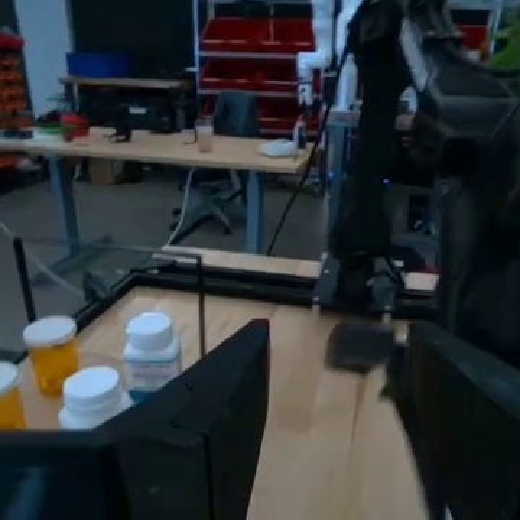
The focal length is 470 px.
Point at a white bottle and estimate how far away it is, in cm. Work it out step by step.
Pixel: (153, 348)
Edges: (124, 357), (179, 357)
Apparent span = 179 - 124 = 55 px
Physical span ≈ 4.8 cm
Distance = focal length · physical span / apparent span = 470 · 4.8 / 55 = 41.0 cm
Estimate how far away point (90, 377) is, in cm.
35.5
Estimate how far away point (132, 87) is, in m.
4.304
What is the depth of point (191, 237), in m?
3.401
